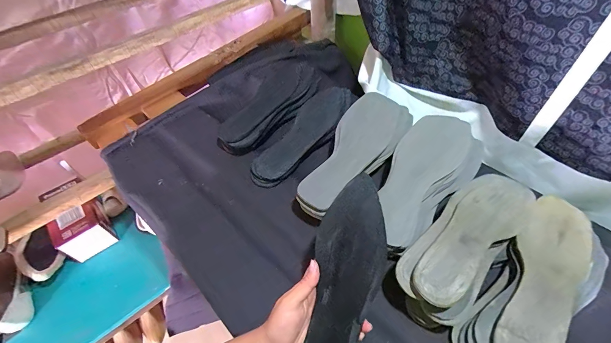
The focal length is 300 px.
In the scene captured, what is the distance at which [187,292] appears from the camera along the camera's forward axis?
2.411 feet

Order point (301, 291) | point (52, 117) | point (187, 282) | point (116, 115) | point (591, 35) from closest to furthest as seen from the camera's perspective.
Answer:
point (301, 291)
point (591, 35)
point (116, 115)
point (187, 282)
point (52, 117)

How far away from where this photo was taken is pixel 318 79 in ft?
2.103

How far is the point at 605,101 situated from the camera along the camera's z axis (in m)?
0.473

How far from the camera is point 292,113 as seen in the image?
0.600m

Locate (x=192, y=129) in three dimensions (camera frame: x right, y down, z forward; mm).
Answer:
(-241, -90, 630)

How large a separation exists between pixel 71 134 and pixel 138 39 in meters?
0.325

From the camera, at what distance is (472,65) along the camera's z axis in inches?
24.49

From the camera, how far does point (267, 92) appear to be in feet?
1.982

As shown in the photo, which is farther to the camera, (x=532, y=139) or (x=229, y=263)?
(x=532, y=139)

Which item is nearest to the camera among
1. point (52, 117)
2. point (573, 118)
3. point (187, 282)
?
point (573, 118)

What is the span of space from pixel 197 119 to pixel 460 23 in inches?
23.03

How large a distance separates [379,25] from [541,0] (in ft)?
0.855

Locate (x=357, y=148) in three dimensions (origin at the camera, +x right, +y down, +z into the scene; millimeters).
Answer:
(83, -36, 469)

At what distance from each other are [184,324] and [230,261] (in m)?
0.490

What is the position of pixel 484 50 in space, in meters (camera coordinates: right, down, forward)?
(0.346, -0.234, 0.572)

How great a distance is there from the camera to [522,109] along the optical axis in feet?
1.841

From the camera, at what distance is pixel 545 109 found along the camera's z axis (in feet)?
1.763

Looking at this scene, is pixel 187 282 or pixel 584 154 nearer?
pixel 584 154

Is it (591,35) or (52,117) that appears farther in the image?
(52,117)

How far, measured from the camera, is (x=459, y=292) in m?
0.323

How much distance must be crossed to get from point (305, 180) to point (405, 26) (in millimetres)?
418

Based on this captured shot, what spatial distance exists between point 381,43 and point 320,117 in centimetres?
20.1
